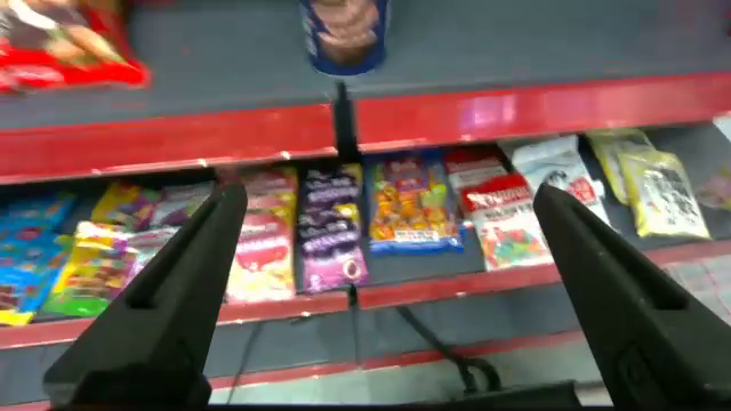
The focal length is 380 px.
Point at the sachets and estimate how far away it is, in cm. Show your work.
Pixel: (331, 228)
Edges: (296, 228), (361, 224)
Span in pixels = √((361 - 296)² + (228 - 224)²) = 65 px
True span ≈ 11.5 cm
Depth = focal length · true span / span in pixels = 380 · 11.5 / 65 = 67.2 cm
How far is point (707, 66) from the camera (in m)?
0.301
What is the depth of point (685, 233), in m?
0.679
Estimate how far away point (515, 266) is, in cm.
64.6
